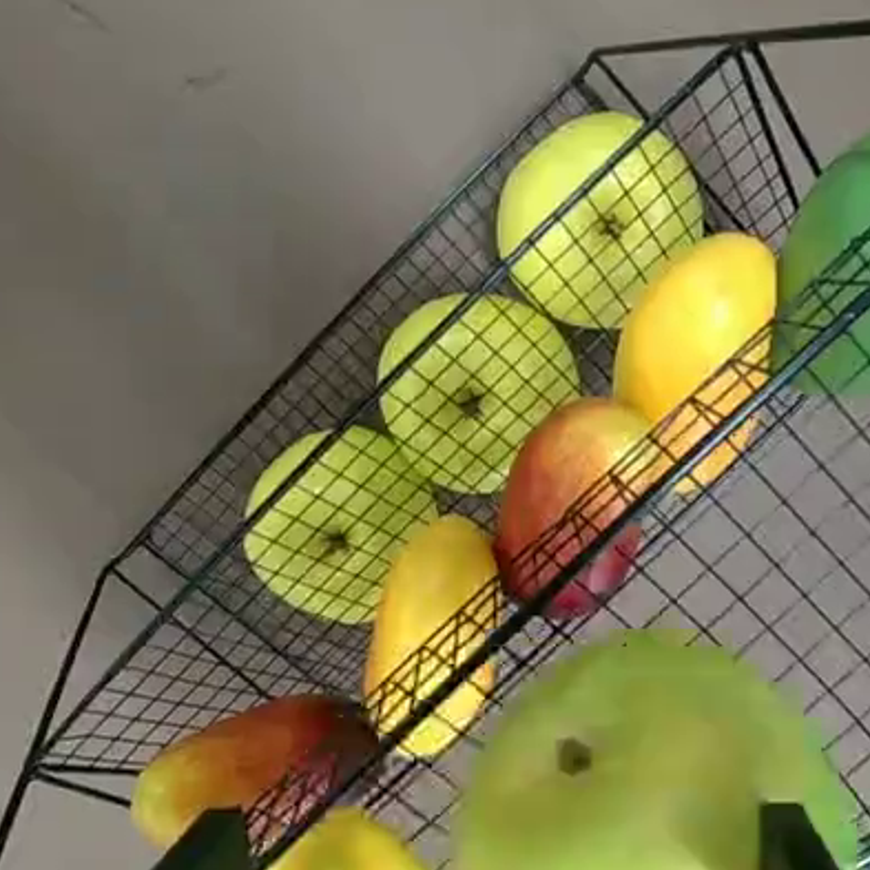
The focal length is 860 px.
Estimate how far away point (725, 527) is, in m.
0.588
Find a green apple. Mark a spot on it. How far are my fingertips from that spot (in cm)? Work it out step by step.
Where the fingertips would meet: at (511, 808), depth ≈ 15.6 cm
Green apple: at (587, 271), depth ≈ 43.8 cm
Ahead = object depth - fingertip depth = 43.8 - 15.6 = 28.2 cm
Right of the fingertips ≈ 2.3 cm
Down from the fingertips ≈ -17.6 cm
Straight-line distance = √(ahead² + right² + down²) = √(28.2² + 2.3² + (-17.6)²) = 33.3 cm
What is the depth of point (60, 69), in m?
0.476
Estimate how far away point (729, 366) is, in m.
0.317
